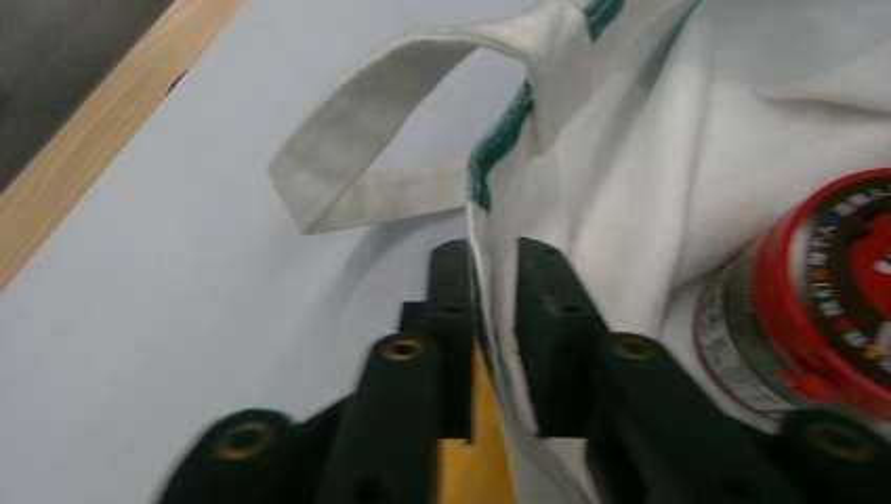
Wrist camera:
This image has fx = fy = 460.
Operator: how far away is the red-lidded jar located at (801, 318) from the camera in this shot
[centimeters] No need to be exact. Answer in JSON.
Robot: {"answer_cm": 11}
